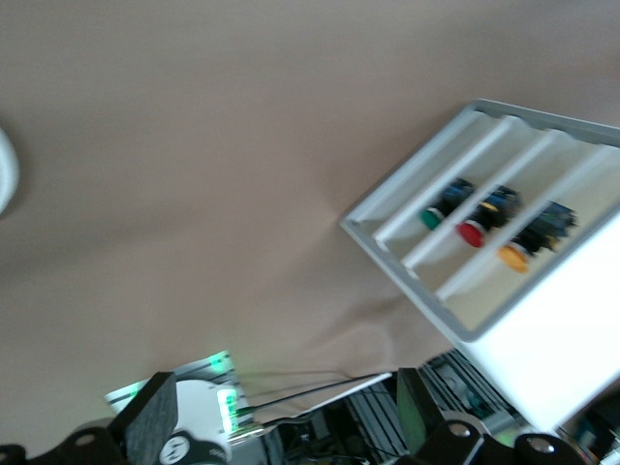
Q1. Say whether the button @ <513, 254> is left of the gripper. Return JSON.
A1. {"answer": false}

